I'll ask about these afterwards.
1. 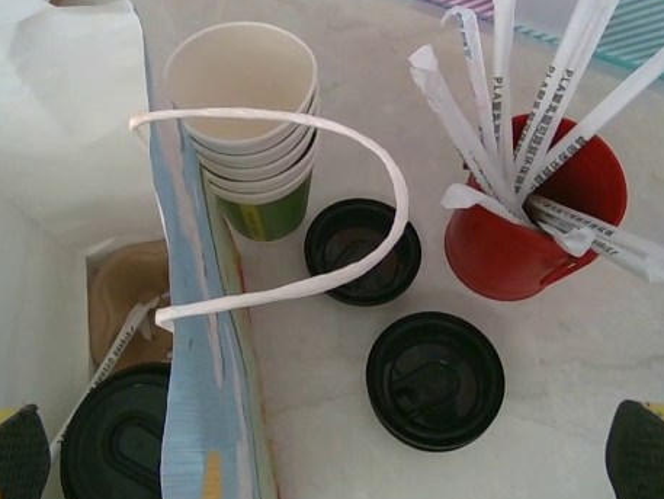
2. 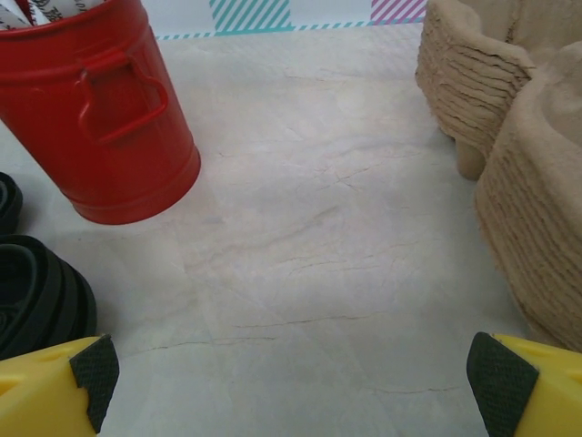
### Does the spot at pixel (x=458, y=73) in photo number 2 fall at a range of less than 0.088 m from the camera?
No

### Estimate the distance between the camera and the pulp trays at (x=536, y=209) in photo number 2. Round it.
0.11 m

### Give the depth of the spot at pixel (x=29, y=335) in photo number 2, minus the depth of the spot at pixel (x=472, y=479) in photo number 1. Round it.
-0.27 m

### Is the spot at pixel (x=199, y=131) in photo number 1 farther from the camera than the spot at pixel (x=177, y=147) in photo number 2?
Yes

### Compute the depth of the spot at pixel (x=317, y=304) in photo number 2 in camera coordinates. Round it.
0.18 m

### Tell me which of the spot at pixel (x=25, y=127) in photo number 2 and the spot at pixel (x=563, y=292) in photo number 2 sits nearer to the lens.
The spot at pixel (x=563, y=292) in photo number 2

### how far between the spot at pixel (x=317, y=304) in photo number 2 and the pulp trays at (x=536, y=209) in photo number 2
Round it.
0.10 m

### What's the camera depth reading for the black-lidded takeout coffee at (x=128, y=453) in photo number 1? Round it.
0.29 m

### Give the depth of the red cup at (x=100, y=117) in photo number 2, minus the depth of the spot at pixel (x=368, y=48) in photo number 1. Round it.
-0.38 m

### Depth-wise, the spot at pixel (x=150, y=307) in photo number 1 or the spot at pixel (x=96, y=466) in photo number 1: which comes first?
The spot at pixel (x=96, y=466) in photo number 1

